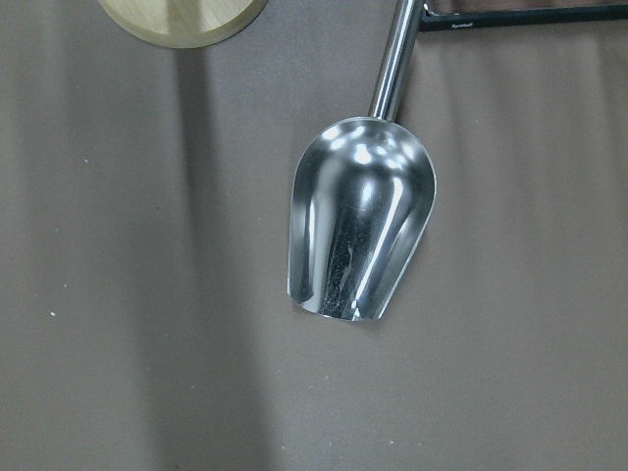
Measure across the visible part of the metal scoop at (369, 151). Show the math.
True size ≈ 18.8 cm
Endpoints: (346, 319), (384, 52)
Size in the image = √((384 − 346)² + (319 − 52)²) = 270 px
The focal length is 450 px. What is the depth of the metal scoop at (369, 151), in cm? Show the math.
Distance from the camera = focal length × true size ÷ size in the image = 450 × 18.8 ÷ 270 = 31.3 cm
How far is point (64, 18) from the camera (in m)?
0.350
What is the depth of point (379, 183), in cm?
31.0
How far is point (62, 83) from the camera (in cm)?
34.8
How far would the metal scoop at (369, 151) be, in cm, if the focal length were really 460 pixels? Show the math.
Distance from the camera = focal length × true size ÷ size in the image = 460 × 18.8 ÷ 270 = 32.0 cm
